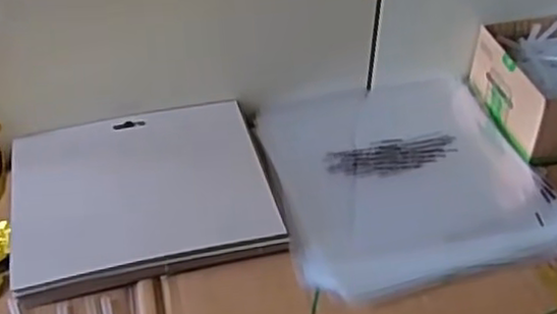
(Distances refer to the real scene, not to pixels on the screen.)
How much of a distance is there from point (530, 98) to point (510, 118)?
0.041m

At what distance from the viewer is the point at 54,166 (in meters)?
0.566

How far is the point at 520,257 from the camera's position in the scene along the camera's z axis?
53.7 centimetres

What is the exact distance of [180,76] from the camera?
0.720m

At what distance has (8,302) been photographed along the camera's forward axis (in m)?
0.499

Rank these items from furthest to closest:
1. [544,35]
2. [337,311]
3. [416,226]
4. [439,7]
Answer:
1. [439,7]
2. [544,35]
3. [416,226]
4. [337,311]

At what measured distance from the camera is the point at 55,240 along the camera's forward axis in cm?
51.6

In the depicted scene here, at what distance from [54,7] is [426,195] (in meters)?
0.403

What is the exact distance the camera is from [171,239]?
532 millimetres

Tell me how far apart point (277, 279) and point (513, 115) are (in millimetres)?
262

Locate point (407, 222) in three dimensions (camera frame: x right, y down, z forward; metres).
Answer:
(0.102, 0.051, 0.557)

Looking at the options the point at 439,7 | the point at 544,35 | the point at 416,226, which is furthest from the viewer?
the point at 439,7

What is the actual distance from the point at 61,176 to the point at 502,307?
1.134 ft

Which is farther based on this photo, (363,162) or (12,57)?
(12,57)

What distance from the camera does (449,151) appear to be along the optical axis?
2.027ft

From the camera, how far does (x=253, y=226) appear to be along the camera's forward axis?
533mm

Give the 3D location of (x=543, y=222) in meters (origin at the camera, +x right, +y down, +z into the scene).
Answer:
(0.208, 0.051, 0.555)

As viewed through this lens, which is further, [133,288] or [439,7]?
[439,7]

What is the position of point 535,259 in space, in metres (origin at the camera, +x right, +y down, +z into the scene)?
(0.194, 0.077, 0.536)

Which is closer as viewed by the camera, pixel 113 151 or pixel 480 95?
pixel 113 151

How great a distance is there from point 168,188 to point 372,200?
0.163 meters

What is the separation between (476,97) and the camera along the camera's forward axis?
0.676 metres

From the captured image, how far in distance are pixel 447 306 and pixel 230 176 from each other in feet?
0.628
